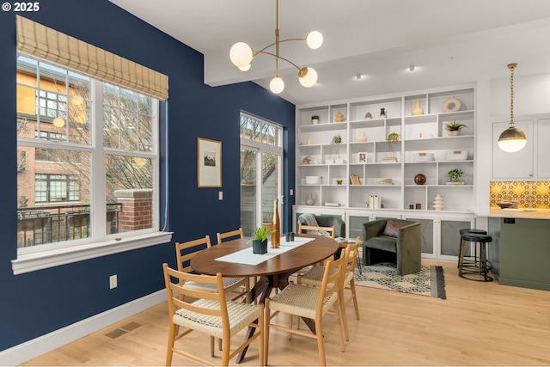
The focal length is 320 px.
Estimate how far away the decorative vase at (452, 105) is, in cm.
545.7
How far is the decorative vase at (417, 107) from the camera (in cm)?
567.6
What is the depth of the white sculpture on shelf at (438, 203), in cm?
555.5
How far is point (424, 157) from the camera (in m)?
5.680
